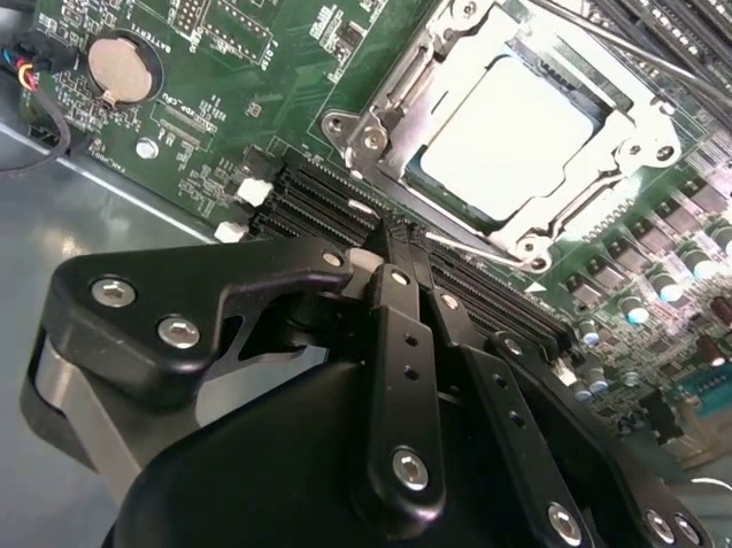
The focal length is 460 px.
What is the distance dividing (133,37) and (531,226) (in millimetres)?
145

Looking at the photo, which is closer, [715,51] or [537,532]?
[537,532]

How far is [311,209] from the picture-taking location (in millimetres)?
167

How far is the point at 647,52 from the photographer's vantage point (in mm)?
131

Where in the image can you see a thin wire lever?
(453, 242)

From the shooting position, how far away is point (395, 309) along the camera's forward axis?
0.344 feet

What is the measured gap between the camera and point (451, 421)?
0.086 metres

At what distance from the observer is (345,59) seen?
0.459ft

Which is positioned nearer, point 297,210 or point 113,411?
point 113,411

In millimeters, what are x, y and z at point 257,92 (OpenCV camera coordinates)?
(-35, -59, 148)

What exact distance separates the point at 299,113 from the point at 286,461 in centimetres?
11.9

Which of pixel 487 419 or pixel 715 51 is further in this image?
pixel 715 51

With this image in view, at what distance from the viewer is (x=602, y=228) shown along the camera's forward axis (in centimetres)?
16.7

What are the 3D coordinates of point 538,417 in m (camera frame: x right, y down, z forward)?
(0.039, 0.032, 0.102)

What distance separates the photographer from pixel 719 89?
135mm

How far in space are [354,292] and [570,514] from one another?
2.57 inches

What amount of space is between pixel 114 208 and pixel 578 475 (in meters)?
0.163

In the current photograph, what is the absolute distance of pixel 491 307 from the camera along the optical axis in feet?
0.628

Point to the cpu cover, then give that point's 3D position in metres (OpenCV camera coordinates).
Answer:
(446, 67), at (0.024, -0.061, 0.133)
